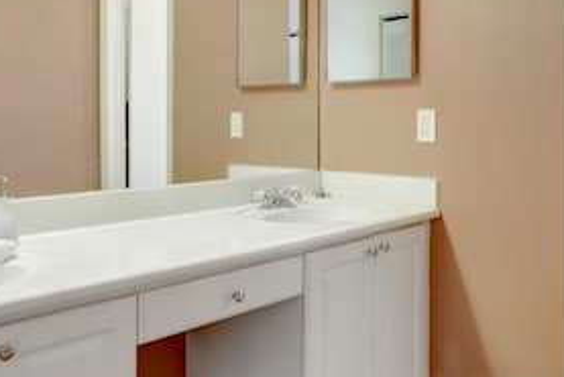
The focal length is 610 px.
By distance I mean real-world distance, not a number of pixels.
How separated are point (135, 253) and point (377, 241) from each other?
2.59 feet

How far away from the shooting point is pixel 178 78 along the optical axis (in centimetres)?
214

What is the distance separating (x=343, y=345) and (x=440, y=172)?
28.1 inches

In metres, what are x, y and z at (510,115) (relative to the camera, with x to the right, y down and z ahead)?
(0.76, -0.25, 1.97)

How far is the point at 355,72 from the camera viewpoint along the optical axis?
93.6 inches

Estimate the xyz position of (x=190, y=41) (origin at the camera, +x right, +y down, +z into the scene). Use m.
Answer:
(-0.33, -0.53, 2.16)

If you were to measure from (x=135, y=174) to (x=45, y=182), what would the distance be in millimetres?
300

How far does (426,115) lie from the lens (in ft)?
7.19

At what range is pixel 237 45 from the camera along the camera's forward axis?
2325 mm

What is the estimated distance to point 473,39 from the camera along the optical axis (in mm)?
2040

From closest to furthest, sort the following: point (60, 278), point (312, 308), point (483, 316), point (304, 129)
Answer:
point (60, 278)
point (312, 308)
point (483, 316)
point (304, 129)

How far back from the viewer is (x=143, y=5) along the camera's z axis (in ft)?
6.49

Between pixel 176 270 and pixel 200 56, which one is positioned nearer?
pixel 176 270

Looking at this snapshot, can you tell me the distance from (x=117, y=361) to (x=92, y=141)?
0.77 metres

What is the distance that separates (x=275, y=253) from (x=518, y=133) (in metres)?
0.92

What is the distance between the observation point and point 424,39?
218cm

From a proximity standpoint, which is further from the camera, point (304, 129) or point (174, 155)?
point (304, 129)

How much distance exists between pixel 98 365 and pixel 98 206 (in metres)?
0.68

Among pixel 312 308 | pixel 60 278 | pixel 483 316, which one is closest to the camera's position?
pixel 60 278

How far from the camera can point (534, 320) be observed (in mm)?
2002

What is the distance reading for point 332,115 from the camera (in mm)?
2496

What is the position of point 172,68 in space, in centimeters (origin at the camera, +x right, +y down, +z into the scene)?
(-38, -43, 211)
